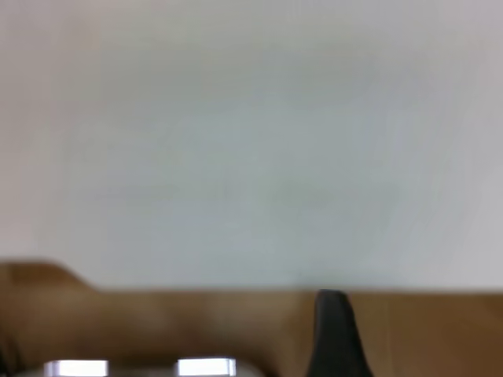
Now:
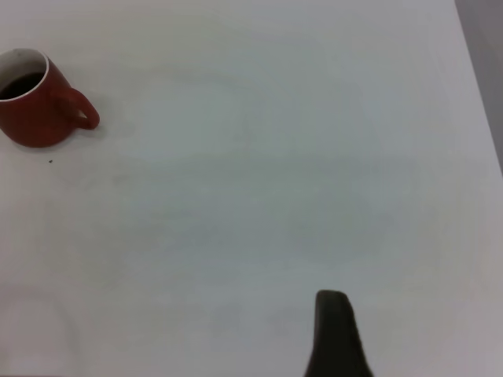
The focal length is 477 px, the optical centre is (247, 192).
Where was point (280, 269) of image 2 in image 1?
[283, 139]
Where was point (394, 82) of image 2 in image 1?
out of view
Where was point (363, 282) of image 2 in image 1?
[374, 154]
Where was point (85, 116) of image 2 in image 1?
out of view
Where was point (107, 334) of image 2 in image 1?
[96, 210]
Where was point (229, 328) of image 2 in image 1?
[227, 205]
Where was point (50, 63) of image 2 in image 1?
out of view
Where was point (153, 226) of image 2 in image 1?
[137, 89]
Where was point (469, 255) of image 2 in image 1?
[496, 122]
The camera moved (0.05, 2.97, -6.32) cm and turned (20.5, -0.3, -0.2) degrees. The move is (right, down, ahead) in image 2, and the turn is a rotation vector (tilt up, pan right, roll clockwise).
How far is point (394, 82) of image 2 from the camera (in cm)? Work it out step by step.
Match in image 1: out of view, so can't triangulate
Depth ≈ 61.6 cm
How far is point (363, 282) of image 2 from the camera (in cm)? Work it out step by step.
Match in image 1: (374, 154)
Lens distortion: small
Corrected for the turn = (374, 154) rotated by (-20.5, 0.3, 0.2) degrees = (381, 329)
Shift in y = 329 - 282 = 47 px
Pixels from centre = 329 - 192 = 137 px
Depth = (focal length × move down - pixels from centre × move ahead) / shift = (477 × 2.97 - 137 × (-6.32)) / 47 = (1416.69 - (-865.84)) / 47 = 2282.53 / 47 = 48.6 cm
